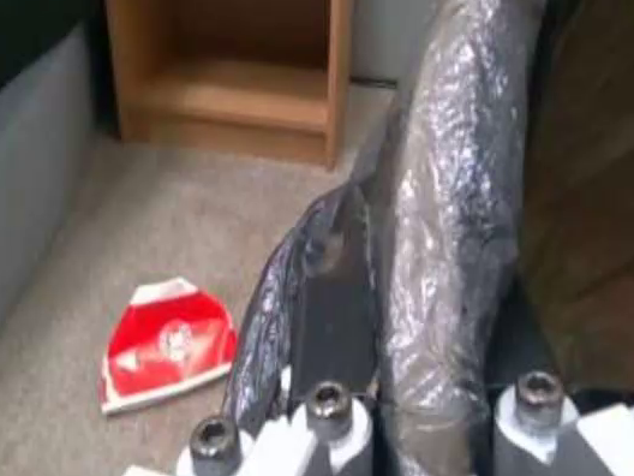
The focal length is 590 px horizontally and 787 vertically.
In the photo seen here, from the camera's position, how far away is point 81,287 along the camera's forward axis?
31.89 inches

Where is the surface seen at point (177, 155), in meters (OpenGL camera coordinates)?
(-0.246, 0.109, -1.055)

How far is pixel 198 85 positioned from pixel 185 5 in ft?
0.754

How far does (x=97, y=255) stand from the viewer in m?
0.858

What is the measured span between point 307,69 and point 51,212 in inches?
21.81

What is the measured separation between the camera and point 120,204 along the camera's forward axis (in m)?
0.949

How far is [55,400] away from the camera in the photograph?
67.2cm

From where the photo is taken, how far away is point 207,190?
0.990m

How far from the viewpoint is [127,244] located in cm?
87.9

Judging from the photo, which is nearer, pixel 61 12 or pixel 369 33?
pixel 61 12

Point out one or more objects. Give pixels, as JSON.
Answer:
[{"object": "dark bag", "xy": [448, 202]}]

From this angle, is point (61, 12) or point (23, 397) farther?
point (61, 12)

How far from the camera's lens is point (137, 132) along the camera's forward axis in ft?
3.597

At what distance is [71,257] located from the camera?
854 mm

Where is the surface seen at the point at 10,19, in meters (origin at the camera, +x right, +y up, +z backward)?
(-0.373, 0.200, -0.734)

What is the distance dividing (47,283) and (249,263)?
0.271m

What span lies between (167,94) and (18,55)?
34.8 cm

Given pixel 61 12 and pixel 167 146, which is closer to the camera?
pixel 61 12
